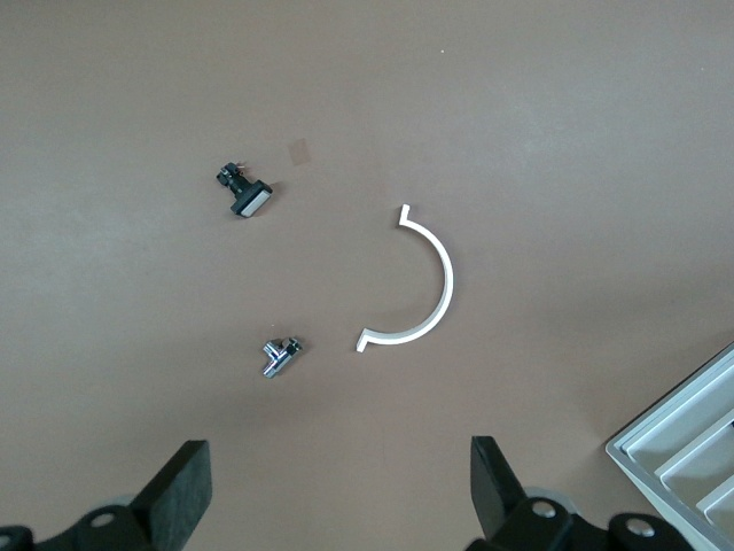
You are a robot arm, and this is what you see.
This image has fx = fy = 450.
How far off are the gripper fingertips from the small shiny silver knob seen at (x=279, y=356), in inches? Just the number.
16.4
